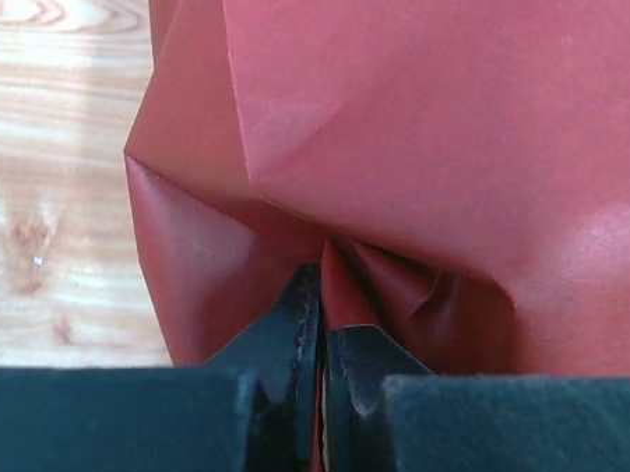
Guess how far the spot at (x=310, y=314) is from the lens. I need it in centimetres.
Depth: 11.0 cm.

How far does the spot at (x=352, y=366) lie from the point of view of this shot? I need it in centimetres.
The camera is 8.4 cm from the spot at (x=352, y=366).

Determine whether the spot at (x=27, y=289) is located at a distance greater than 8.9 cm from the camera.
Yes.

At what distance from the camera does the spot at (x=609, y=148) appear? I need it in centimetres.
Somewhere near 8.9 cm.

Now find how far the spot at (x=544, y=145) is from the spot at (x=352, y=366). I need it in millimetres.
49 mm

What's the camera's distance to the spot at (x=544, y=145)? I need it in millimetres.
It's roughly 91 mm from the lens.

